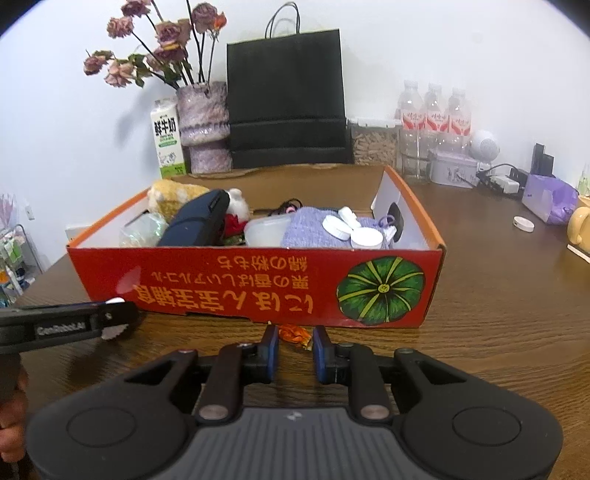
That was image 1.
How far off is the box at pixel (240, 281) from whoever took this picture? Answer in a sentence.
That's 18.4 cm.
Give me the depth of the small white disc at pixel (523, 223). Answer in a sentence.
I'd estimate 32.7 cm.
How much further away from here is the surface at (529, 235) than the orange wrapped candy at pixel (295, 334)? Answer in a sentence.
It's 11.8 cm farther away.
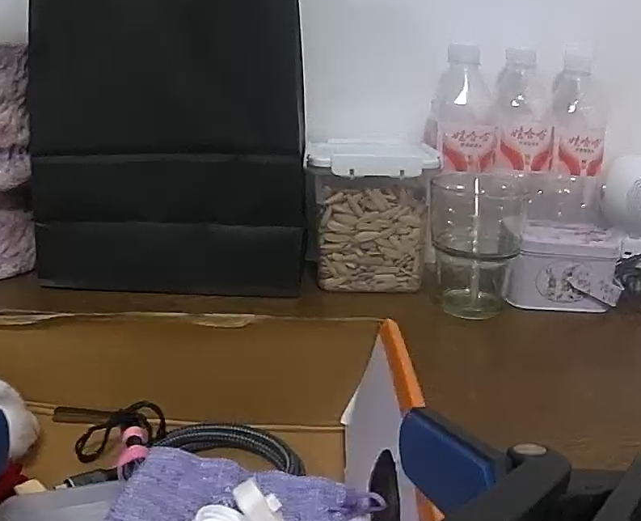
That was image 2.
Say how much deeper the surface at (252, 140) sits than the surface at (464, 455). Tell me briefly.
Around 39.6 cm deeper.
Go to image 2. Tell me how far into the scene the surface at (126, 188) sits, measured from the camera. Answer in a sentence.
The depth is 52.1 cm.
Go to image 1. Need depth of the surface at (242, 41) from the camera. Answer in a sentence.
The surface at (242, 41) sits about 44.4 cm away.
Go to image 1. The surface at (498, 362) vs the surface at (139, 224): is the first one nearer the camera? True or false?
True.
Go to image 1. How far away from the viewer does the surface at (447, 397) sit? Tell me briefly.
Looks like 5.6 cm.
